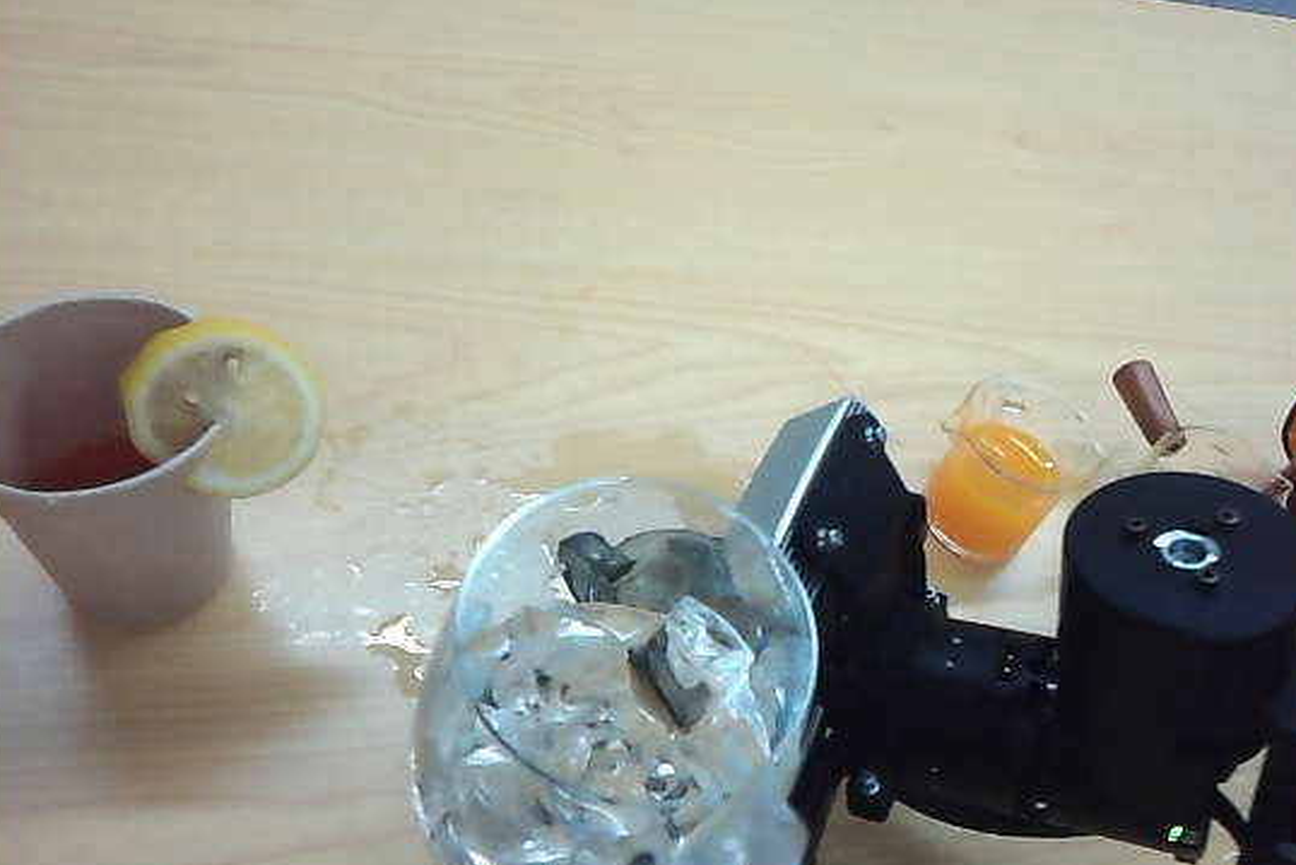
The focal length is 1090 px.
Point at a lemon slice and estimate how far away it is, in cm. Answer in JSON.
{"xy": [225, 408], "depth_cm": 31.4}
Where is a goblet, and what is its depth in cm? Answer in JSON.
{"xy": [620, 702], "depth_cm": 19.7}
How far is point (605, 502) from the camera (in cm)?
20.3
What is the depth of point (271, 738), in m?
0.355
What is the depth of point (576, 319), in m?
0.499
